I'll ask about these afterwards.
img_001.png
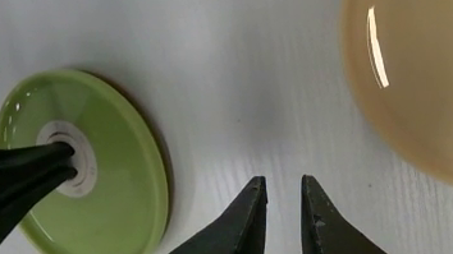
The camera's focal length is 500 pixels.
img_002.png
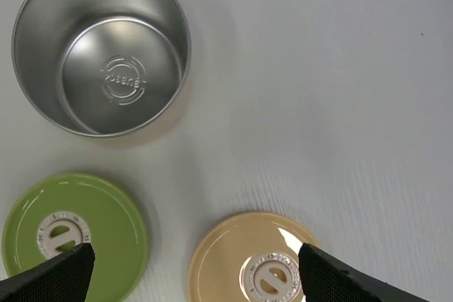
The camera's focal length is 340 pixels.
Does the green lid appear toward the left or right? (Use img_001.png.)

left

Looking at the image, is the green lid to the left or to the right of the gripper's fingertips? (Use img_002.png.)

left

